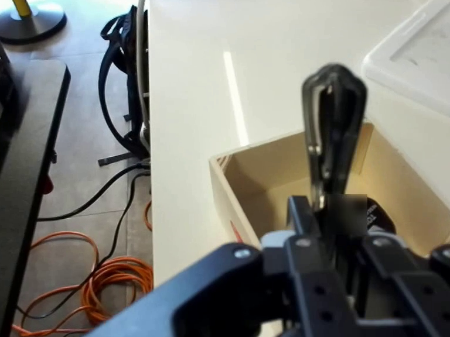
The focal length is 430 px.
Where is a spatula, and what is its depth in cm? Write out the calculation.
Location: (338, 129)
Edge pixels: (334, 64), (334, 193)
Size in pixels = 193 − 64 = 129 px
Actual size ≈ 4.5 cm
Distance from the camera = focal length × actual size / size in pixels = 430 × 4.5 / 129 = 15.0 cm
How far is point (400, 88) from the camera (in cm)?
44.4
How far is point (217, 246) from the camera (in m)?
0.334
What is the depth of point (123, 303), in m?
1.215
